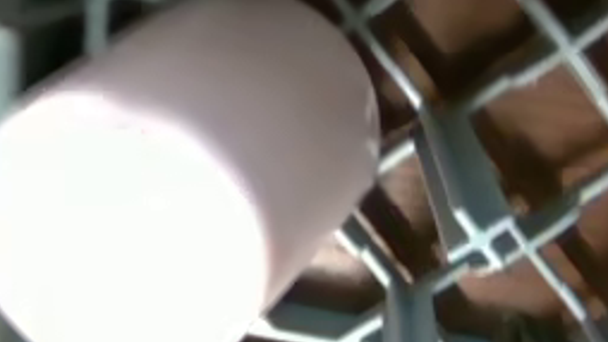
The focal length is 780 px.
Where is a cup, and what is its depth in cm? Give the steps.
Pixel: (173, 173)
Endpoints: (75, 71), (281, 291)
Size in pixels = √((281 - 75)² + (291 - 71)²) = 301 px
Real size ≈ 5.3 cm
Depth = focal length × real size / size in pixels = 780 × 5.3 / 301 = 13.7 cm
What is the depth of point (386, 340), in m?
0.20
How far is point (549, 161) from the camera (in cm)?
21.9
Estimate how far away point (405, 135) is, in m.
0.21
